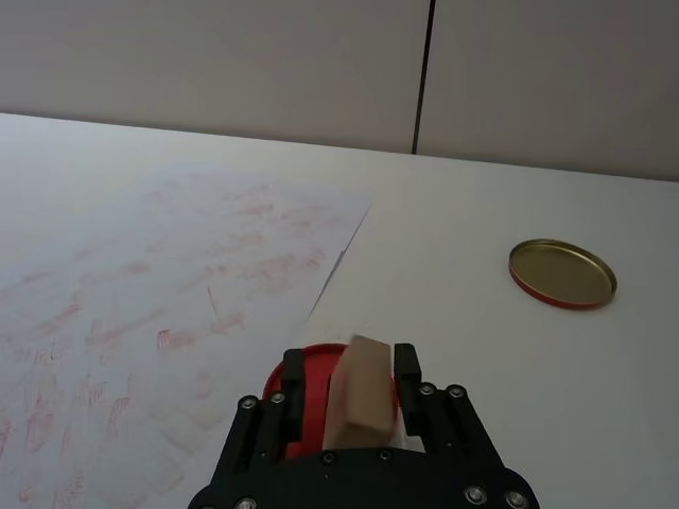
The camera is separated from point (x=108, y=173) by 380 mm.
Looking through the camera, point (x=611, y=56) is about 342 mm away.
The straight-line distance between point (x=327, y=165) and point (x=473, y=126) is 146 mm.
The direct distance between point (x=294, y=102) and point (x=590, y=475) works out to 376 mm.
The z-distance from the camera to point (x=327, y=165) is 400 mm.
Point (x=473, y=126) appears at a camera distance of 400 mm.
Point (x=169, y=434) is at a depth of 192 mm.
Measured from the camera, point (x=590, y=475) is 182 mm away.
